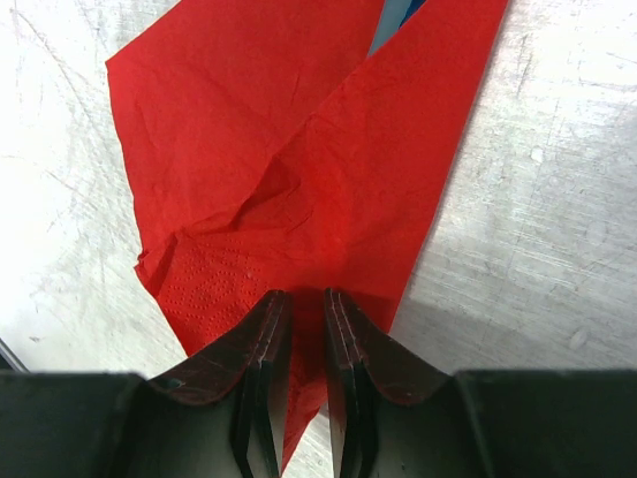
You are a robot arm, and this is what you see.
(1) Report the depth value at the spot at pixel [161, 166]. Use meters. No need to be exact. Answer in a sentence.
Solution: Relative to the camera, the spot at pixel [161, 166] sits at a depth of 0.21 meters.
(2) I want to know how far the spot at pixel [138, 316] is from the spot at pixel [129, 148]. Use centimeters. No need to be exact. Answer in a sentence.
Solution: The Euclidean distance from the spot at pixel [138, 316] to the spot at pixel [129, 148] measures 9 centimeters.
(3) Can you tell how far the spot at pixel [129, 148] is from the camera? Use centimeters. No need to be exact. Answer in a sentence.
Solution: The camera is separated from the spot at pixel [129, 148] by 22 centimeters.
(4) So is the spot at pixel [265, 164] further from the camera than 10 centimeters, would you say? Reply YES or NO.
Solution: YES
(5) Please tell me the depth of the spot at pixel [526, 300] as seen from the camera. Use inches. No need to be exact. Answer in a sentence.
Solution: From where the picture was taken, the spot at pixel [526, 300] is about 5 inches away.
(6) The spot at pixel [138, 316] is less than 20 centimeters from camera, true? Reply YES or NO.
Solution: NO
